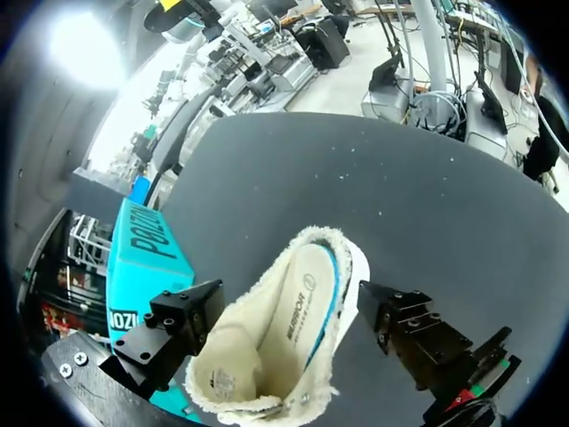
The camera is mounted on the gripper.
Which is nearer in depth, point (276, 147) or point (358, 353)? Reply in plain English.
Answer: Comparing point (276, 147) and point (358, 353), the smaller distance from the camera belongs to point (358, 353).
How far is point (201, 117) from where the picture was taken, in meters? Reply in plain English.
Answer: Point (201, 117) sits 1.001 m from the camera.
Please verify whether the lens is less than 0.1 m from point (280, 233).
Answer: No
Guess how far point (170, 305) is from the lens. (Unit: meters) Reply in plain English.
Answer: The camera sees point (170, 305) at a depth of 0.061 m.
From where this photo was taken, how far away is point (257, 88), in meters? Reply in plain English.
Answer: The camera is separated from point (257, 88) by 1.756 m.
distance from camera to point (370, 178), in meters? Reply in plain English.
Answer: Point (370, 178) is at a depth of 0.194 m.
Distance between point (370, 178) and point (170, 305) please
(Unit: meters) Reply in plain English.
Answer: Going straight from point (370, 178) to point (170, 305) covers 0.209 m.
